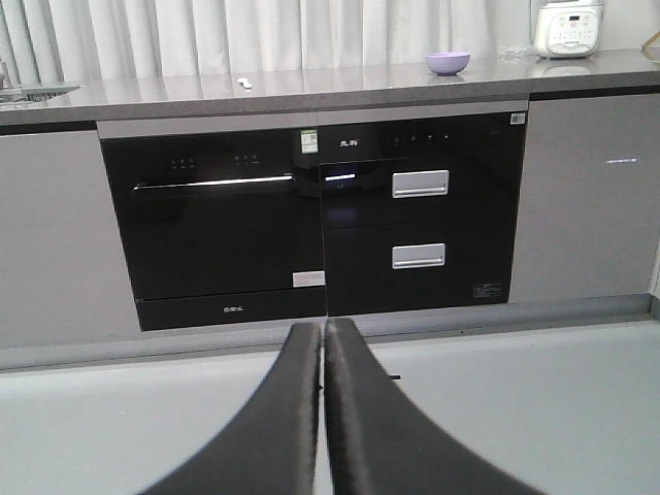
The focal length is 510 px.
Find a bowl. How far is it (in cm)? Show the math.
Position in the image: (443, 62)
Opposite edges: (427, 63), (466, 63)
Span in pixels = 466 - 427 = 39 px
Real span ~ 11.0 cm
Depth = focal length * real span / span in pixels = 510 * 11.0 / 39 = 143.8 cm
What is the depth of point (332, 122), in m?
1.394
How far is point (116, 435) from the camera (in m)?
1.347
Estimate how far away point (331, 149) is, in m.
1.424
